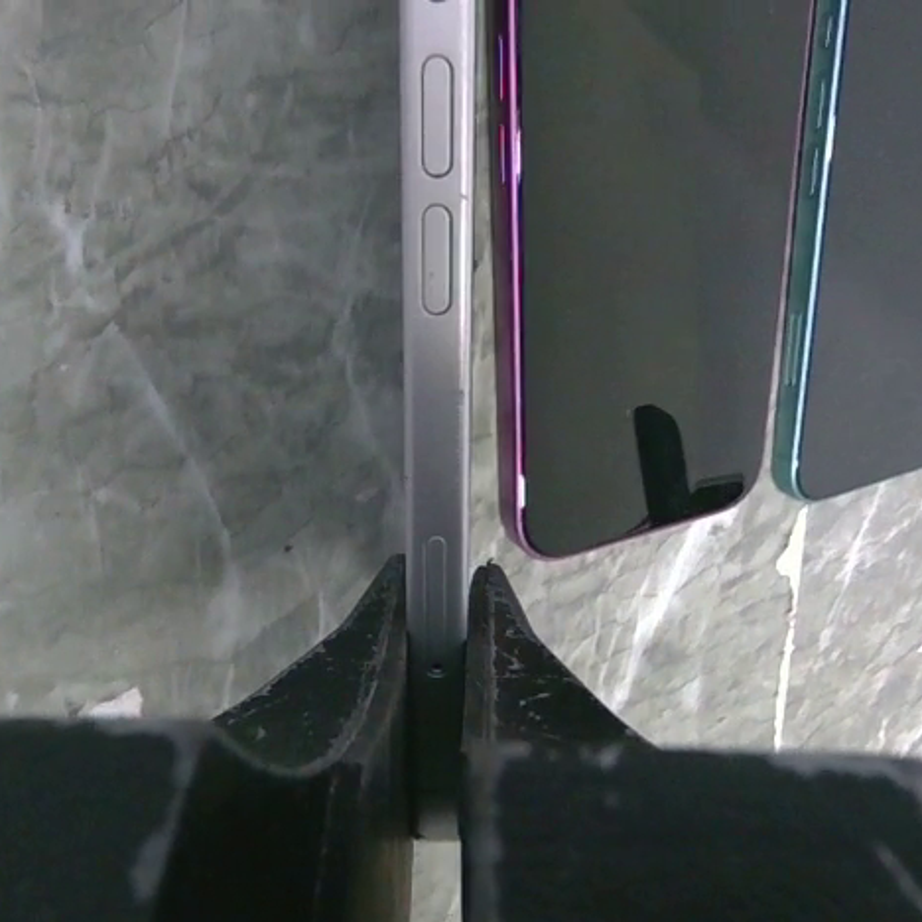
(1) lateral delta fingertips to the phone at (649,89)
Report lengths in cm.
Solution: Looks like 3.6 cm right.
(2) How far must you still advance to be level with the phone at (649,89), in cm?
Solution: 7.9 cm ahead.
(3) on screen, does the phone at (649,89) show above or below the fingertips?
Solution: The phone at (649,89) appears above the fingertips in the image.
